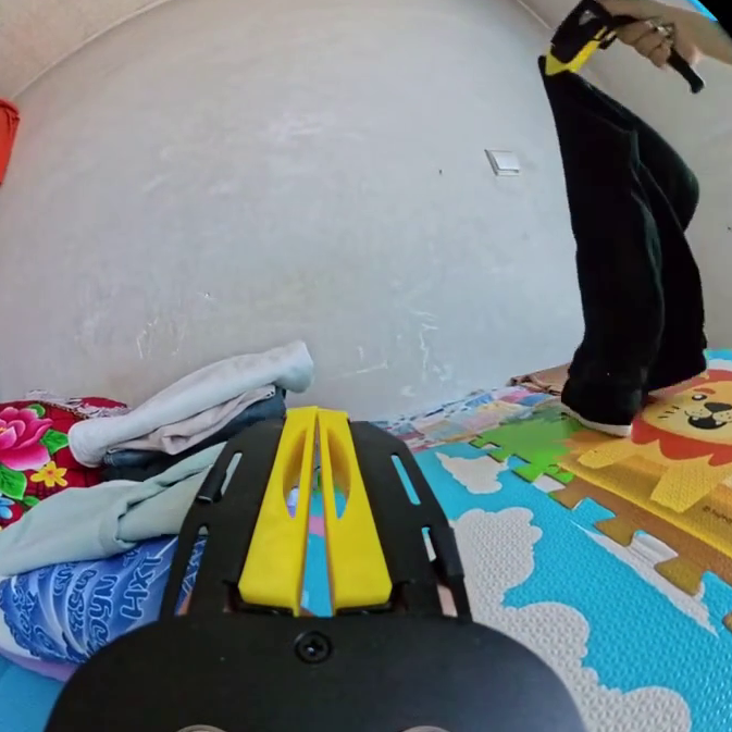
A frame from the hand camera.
Which lies at the greater depth: point (545, 305) or the play mat at (558, 569)?
Answer:
point (545, 305)
Which lies at the greater depth: point (357, 637) or point (492, 163)?
Answer:
point (492, 163)
Which lies at the greater depth: point (459, 178) or point (484, 473)?
Answer:
point (459, 178)
what depth is point (432, 411) at
Answer in cm. A rough figure will do. Digits only.
Answer:
87
If I'm looking through this camera, how far away is point (67, 284) in cm? A rough figure will do. Digits only.
Answer:
75
Find the real distance, not the image one, between point (459, 178) and the play mat at (558, 569). Answer in cm. A rough figure will do. Digits only.
Answer:
106
Distance, point (357, 637) to point (484, 473) in cm? A rough figure will do. Digits only.
Answer:
41
